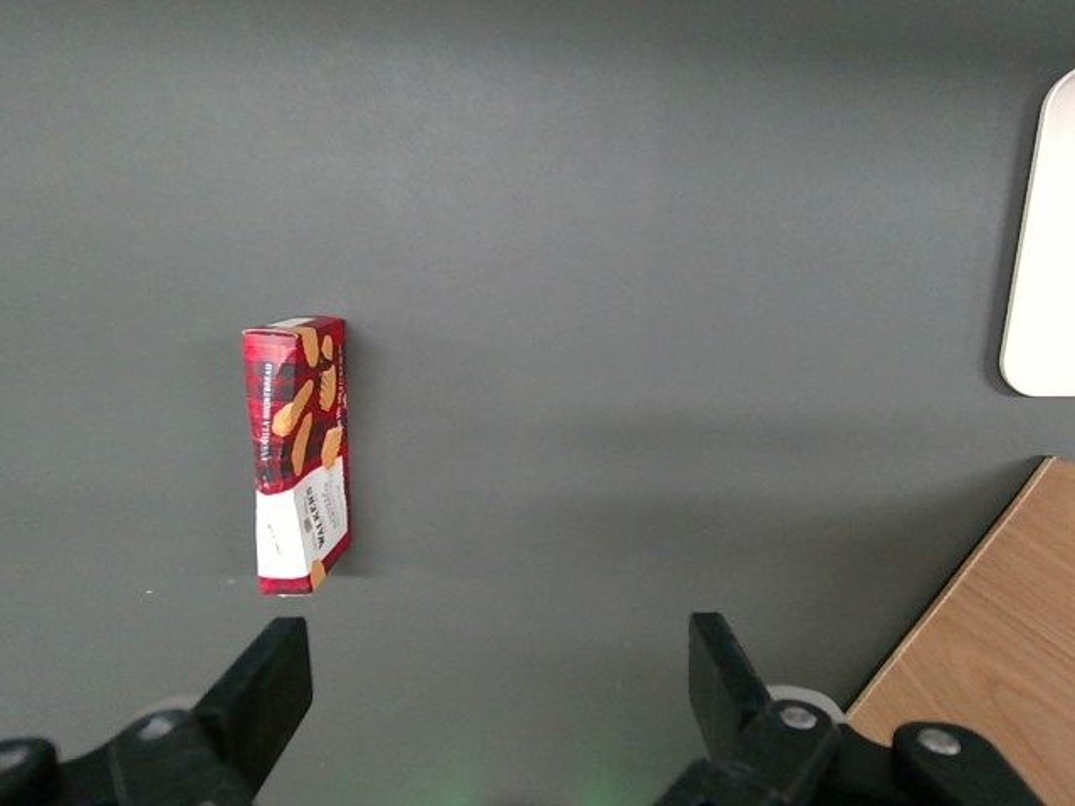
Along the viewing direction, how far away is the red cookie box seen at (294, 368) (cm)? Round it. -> The red cookie box seen at (294, 368) sits about 45 cm away.
